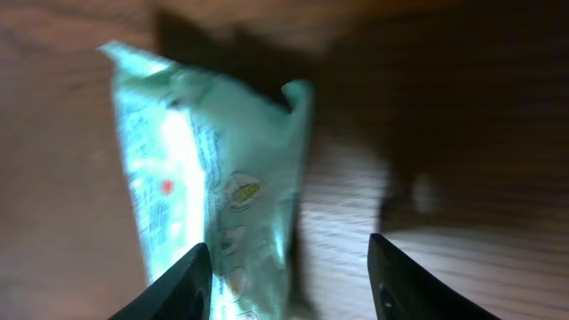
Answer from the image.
[request] Could you estimate how far the surface at (469, 222) is from the camera? Report lengths in cm. No need to be exact. Reply in plain English.
[reply] Close to 9 cm.
[request] How far away does the surface at (344, 252) sit from the point where this was shot? Report lengths in cm. No need to be exact. Reply in plain English.
[reply] I'd estimate 11 cm.
[request] Which one is deeper in the image, the surface at (75, 21) or the surface at (532, 16)? Reply in plain English.
[reply] The surface at (75, 21), by depth.
[request] What depth does the camera see the surface at (18, 297) at? Report lengths in cm. No need to be exact. Reply in plain English.
[reply] 27 cm from the camera.
[request] How far does the surface at (18, 297) sit from the surface at (216, 143)? Report lengths in cm. No need to be exact. Reply in plain English.
[reply] It comes to 32 cm.
[request] Find the distance between the surface at (216, 143) and the camera. Report lengths in cm. No need to be exact. Reply in plain English.
[reply] Estimated at 9 cm.
